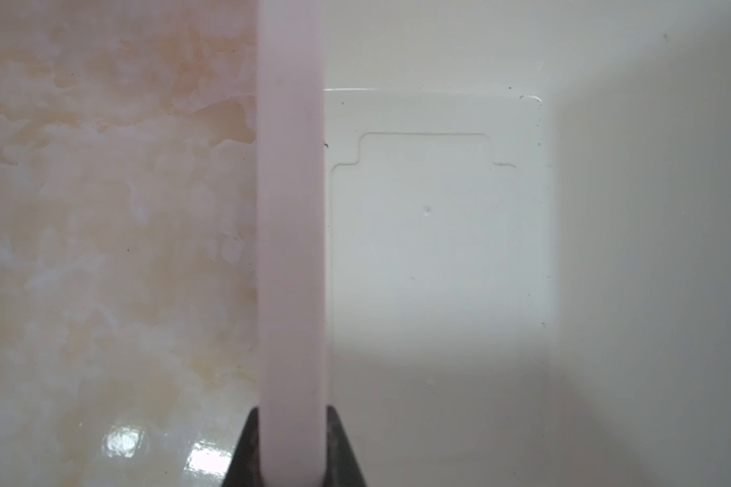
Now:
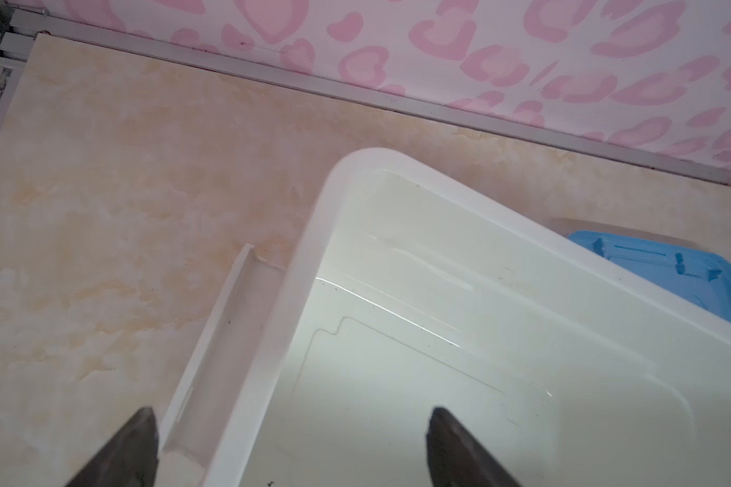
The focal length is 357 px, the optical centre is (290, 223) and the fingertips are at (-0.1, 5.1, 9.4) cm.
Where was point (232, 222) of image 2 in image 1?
[194, 0]
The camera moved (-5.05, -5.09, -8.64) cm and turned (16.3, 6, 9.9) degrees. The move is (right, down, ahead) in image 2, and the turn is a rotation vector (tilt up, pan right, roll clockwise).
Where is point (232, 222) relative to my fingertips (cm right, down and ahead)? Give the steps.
In image 1: (194, 0)
Lens distortion: small
Corrected for the turn = (194, 0) rotated by (-16.3, -6, -9.9) degrees = (140, 137)
Disparity in x = 140 - 232 = -92 px
Pixels from centre = 140 - 290 = -150 px
Depth = (focal length * move right - pixels from centre * move ahead) / disparity = (357 * (-5.05) - (-150) * (-8.64)) / (-92) = (-1802.85 - 1296) / (-92) = -3098.85 / (-92) = 33.7 cm
Right of the camera = (x - centre x) * depth / focal length = (232 - 290) * 33.7 / 357 = -5.5 cm
Down from the camera = (y - centre y) * depth / focal length = (222 - 223) * 33.7 / 357 = -0.1 cm
Offset = (right, down, depth) - fingertips = (-5.5, -0.1, 33.7) - (-0.1, 5.1, 9.4) = (-5.4, -5.2, 24.3) cm
Between the fingers? no
